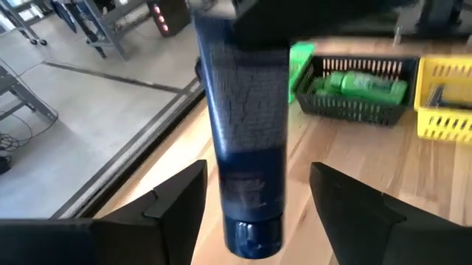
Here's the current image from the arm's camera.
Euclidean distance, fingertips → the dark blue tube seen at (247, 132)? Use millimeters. About 26 mm.
